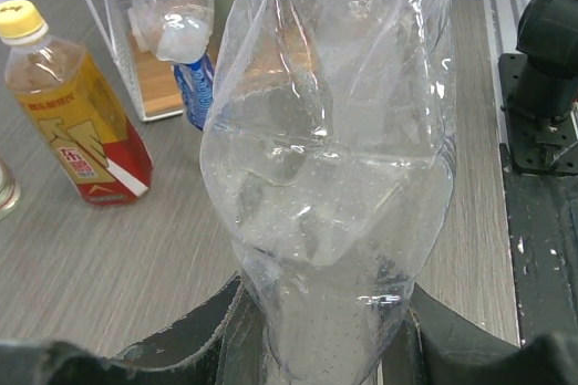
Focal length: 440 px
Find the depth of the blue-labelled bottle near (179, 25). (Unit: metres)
about 0.331 m
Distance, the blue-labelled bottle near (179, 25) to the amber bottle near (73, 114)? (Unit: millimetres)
about 108 mm
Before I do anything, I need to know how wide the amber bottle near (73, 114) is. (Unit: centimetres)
about 6.4 cm
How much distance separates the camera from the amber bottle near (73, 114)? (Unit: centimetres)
about 33.5 cm
